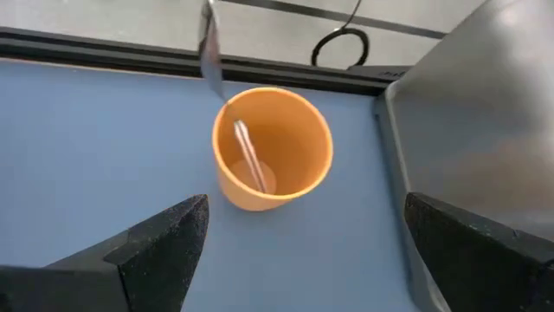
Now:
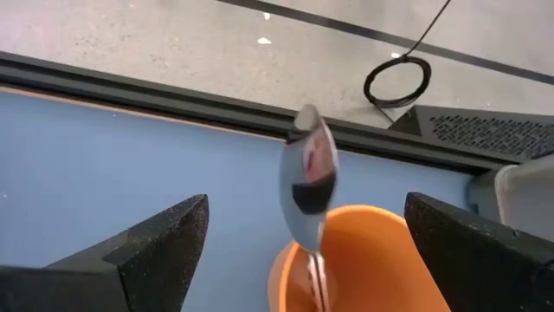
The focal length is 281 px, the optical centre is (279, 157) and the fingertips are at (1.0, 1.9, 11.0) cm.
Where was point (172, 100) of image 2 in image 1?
[129, 54]
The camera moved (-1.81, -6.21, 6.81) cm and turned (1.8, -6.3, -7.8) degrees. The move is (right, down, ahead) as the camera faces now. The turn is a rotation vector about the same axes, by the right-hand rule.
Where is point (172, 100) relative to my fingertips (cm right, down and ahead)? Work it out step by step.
In image 1: (129, 54)
Lens distortion: small
Without the rotation = (129, 54) rotated by (-1.8, 6.3, 7.8) degrees = (182, 52)
Shift in y = 52 - 100 = -48 px
Pixels from centre = 52 - 157 = -105 px
Depth = (focal length * move down - pixels from centre * move ahead) / shift = (281 * (-6.21) - (-105) * 6.81) / (-48) = (-1745.01 - (-715.05)) / (-48) = -1029.96 / (-48) = 21.5 cm
Right of the camera = (x - centre x) * depth / focal length = (172 - 279) * 21.5 / 281 = -8.2 cm
Down from the camera = (y - centre y) * depth / focal length = (100 - 157) * 21.5 / 281 = -4.4 cm
From the fingertips = (right, down, depth) - fingertips = (-8.2, -4.4, 21.5) - (1.0, 1.9, 11.0) = (-9.2, -6.3, 10.5) cm
Would the fingertips close on that exact spot? no
